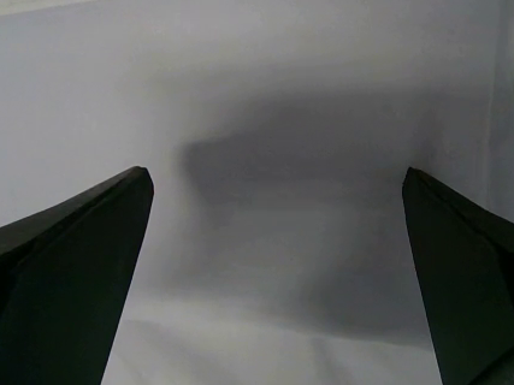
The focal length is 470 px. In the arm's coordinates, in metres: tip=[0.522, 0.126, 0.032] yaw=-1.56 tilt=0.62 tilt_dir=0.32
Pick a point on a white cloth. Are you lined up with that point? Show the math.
White cloth: at (278, 101)
Where the gripper would land if lowered vertically: (287, 163)
Offset right in the picture ≈ -0.004 m
Offset up in the picture ≈ 0.022 m
Picture right, in the arm's axes = (cos(yaw), sin(yaw)) = (cos(-1.56), sin(-1.56)) = (0.011, -1.000)
Picture up, in the arm's axes = (-sin(yaw), cos(yaw)) = (1.000, 0.011)
Move = offset right × picture right + offset up × picture up = -0.004 × (0.011, -1.000) + 0.022 × (1.000, 0.011) = (0.022, 0.004) m
Goal = tip + move = (0.522, 0.126) + (0.022, 0.004) = (0.544, 0.130) m
Distance to move = √(0.022² + 0.004²) = 0.022 m
Lined up (within 0.02 m)? 0.022 ≥ 0.02, so no
